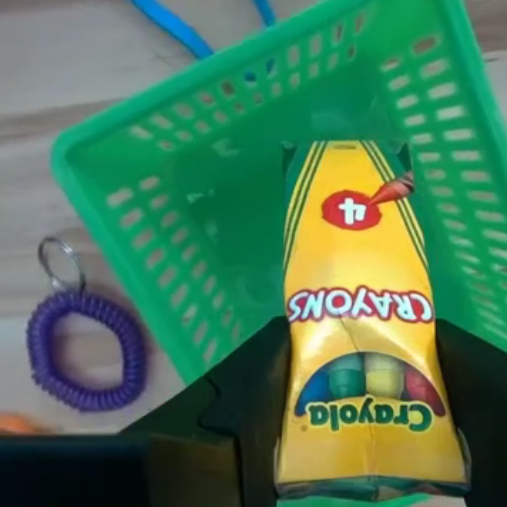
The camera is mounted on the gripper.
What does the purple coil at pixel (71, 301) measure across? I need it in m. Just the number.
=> 0.047
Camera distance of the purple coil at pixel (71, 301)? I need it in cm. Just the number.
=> 18.6
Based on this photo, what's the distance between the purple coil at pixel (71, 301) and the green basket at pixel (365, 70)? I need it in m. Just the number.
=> 0.146
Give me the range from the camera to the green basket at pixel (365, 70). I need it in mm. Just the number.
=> 169
